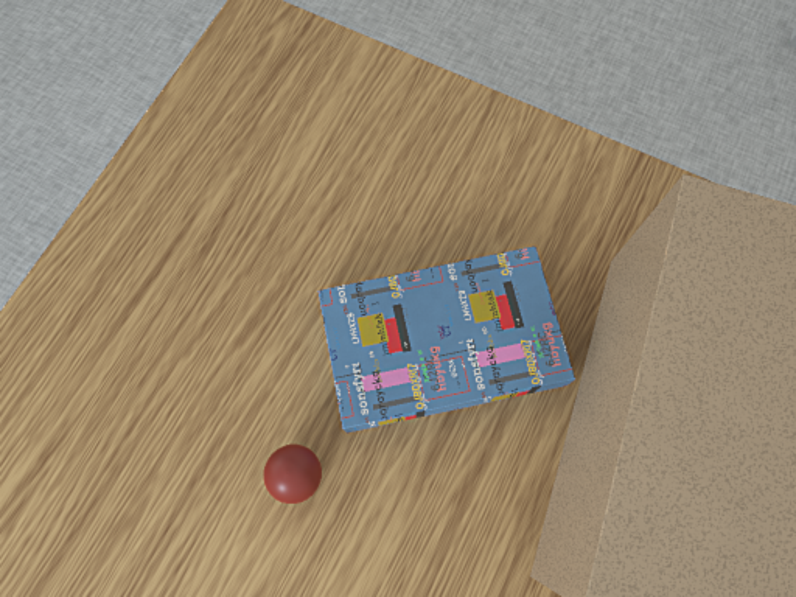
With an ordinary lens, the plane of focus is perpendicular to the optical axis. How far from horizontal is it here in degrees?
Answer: 18°.
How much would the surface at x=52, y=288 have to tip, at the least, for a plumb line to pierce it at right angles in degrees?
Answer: 0°.
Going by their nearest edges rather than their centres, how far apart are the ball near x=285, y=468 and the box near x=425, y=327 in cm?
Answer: 2.8 cm.
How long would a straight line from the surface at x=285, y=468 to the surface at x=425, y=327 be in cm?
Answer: 14.7 cm.
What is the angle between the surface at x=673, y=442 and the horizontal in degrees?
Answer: 0°.
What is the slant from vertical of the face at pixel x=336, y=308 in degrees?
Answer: 90°.
